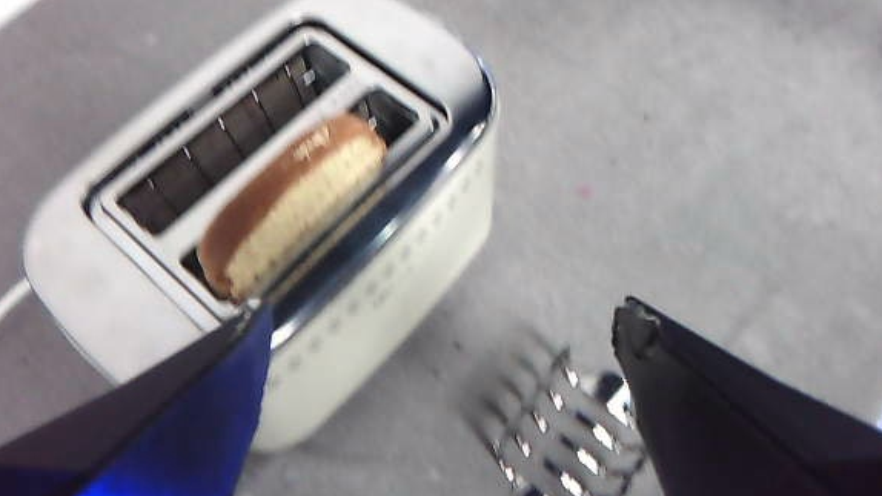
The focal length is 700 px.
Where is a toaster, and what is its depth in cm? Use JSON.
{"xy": [389, 258], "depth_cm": 36.3}
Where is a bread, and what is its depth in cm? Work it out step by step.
Location: (294, 205)
Endpoints: (205, 282), (373, 126)
Span in pixels = sqrt((373 - 205)^2 + (282 - 126)^2) = 229 px
Real span ≈ 10.9 cm
Distance from the camera = focal length * real span / span in pixels = 700 * 10.9 / 229 = 33.3 cm
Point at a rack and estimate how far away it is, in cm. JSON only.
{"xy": [566, 458], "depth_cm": 46.1}
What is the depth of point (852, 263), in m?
0.519
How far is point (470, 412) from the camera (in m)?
0.479
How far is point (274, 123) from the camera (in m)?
0.424
